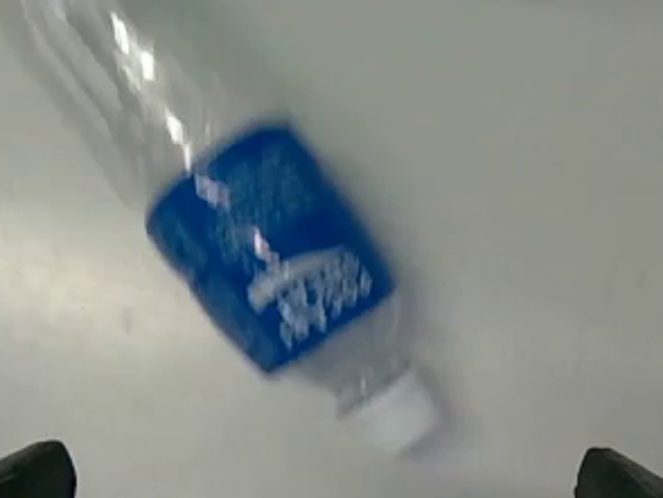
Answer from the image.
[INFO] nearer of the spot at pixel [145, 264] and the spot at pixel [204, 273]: The spot at pixel [204, 273].
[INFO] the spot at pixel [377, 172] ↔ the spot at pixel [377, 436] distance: 0.104 meters.
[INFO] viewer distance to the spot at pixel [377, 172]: 0.342 meters.
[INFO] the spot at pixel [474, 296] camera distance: 0.334 meters.
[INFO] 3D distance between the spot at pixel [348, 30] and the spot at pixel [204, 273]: 0.121 meters.
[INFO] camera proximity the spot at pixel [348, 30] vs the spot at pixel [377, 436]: The spot at pixel [377, 436].
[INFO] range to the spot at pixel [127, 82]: 0.303 meters.
